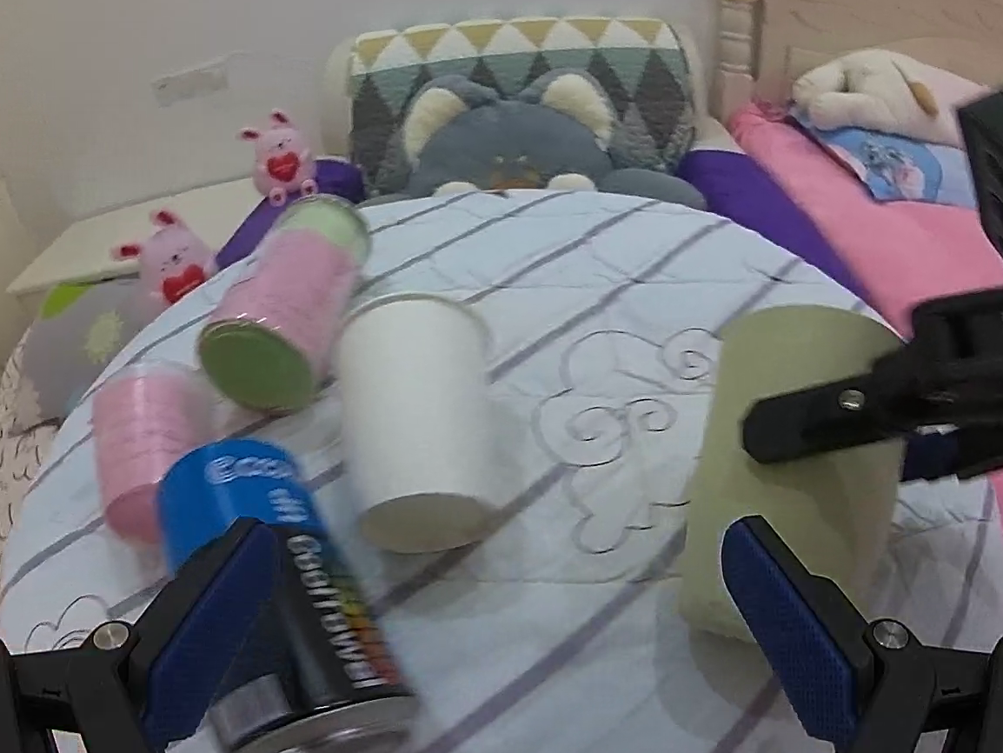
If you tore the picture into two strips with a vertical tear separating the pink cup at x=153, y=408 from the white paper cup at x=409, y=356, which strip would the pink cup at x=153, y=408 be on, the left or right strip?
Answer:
Left.
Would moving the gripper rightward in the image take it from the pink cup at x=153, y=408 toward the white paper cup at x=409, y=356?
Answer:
Yes.
